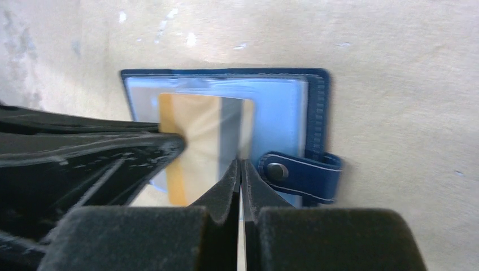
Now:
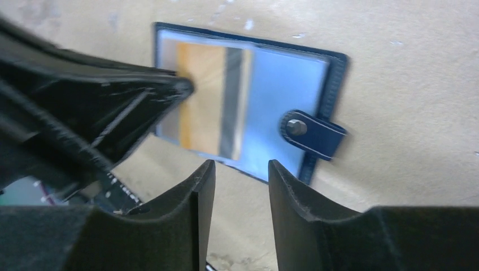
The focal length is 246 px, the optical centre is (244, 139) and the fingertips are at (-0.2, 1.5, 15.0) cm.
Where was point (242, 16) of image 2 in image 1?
[183, 31]
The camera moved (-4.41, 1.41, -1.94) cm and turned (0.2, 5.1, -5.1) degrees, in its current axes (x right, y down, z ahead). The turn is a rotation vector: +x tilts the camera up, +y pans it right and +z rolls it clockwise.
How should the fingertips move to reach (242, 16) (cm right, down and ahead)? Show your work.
Same point in image 1: (183, 31)
Lens distortion: small
With the camera's turn undone = (183, 31) rotated by (-0.2, -5.1, 5.1) degrees = (169, 23)
Disparity in x = 169 − 242 = -73 px
Pixels from centre = 169 − 244 = -75 px
Depth = (focal length × move right − pixels from centre × move ahead) ÷ disparity = (246 × (-4.41) − (-75) × (-1.94)) ÷ (-73) = (-1084.86 − 145.5) ÷ (-73) = -1230.36 ÷ (-73) = 16.9 cm
Right of the camera = (x − centre x) × depth ÷ focal length = (242 − 244) × 16.9 ÷ 246 = -0.1 cm
Down from the camera = (y − centre y) × depth ÷ focal length = (16 − 139) × 16.9 ÷ 246 = -8.4 cm
From the fingertips = (right, down, depth) − fingertips = (-0.1, -8.4, 16.9) − (-0.2, 1.5, 15.0) = (0.1, -9.9, 1.9) cm
Would closing now pinch that exact spot? no
